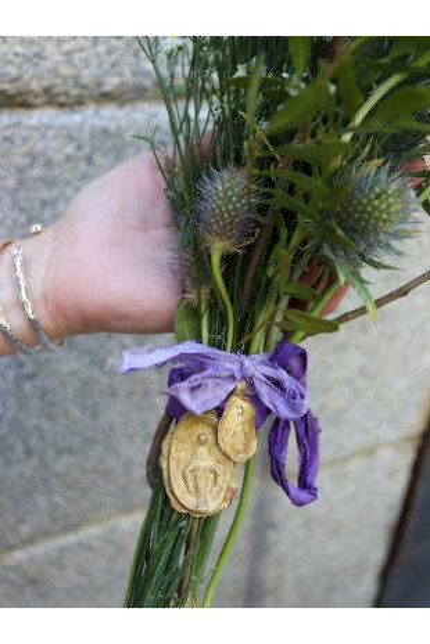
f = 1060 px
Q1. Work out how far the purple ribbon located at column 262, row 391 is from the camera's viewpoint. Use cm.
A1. about 44.1 centimeters

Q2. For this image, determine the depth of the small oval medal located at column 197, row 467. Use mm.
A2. about 442 millimeters

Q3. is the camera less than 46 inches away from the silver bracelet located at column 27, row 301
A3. yep

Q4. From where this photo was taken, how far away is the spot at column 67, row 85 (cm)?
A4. about 62.9 centimeters

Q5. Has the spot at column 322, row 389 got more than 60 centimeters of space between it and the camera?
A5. yep

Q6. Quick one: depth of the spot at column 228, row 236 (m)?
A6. about 0.429 meters

